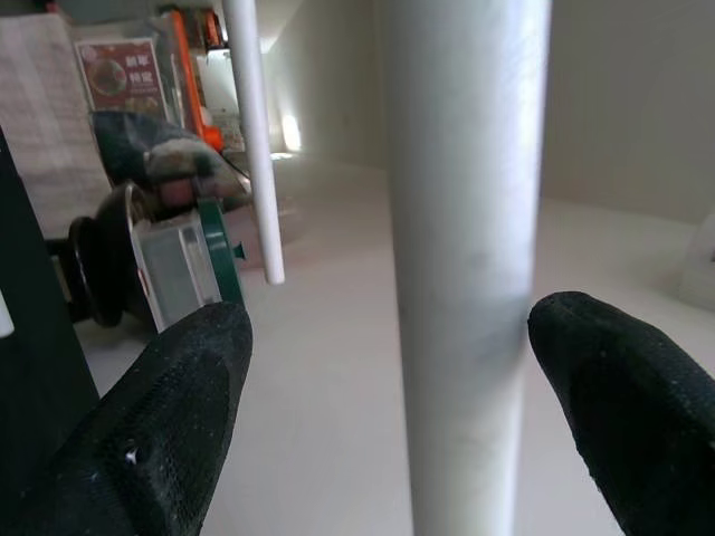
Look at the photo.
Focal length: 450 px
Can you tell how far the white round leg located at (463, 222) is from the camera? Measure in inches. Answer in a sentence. From where the picture was taken, the white round leg located at (463, 222) is about 3.3 inches away.
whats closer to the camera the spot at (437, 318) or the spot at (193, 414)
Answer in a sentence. Of the spot at (193, 414) and the spot at (437, 318), the one nearer the lens is the spot at (193, 414).
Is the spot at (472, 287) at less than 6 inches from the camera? yes
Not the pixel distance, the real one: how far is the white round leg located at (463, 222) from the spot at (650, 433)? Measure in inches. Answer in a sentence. From the white round leg located at (463, 222) to the spot at (650, 433) it is 1.7 inches.
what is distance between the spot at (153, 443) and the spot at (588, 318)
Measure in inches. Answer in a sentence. The direct distance between the spot at (153, 443) and the spot at (588, 318) works out to 2.9 inches.
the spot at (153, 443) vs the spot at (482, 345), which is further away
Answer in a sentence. Measured from the camera, the farther of the spot at (153, 443) and the spot at (482, 345) is the spot at (482, 345).
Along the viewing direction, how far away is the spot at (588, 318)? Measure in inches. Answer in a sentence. The z-distance from the camera to the spot at (588, 318) is 3.2 inches.
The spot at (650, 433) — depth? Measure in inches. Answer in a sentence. Along the camera's viewing axis, the spot at (650, 433) is 2.5 inches out.
